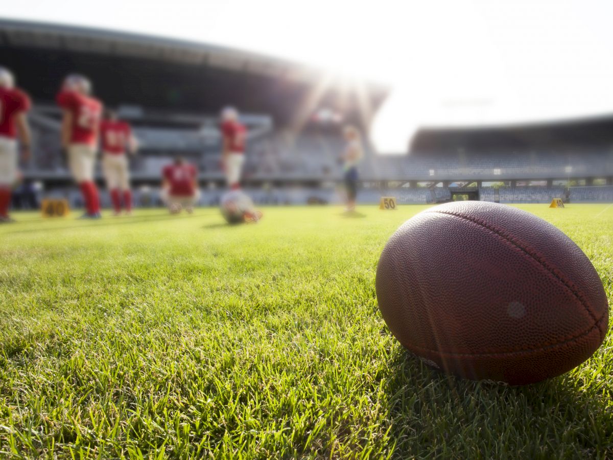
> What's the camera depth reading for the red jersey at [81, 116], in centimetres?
431.6cm
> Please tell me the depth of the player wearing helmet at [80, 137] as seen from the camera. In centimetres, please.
434.2cm
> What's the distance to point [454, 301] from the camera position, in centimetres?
120.3cm
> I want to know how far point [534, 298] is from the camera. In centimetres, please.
117.6cm
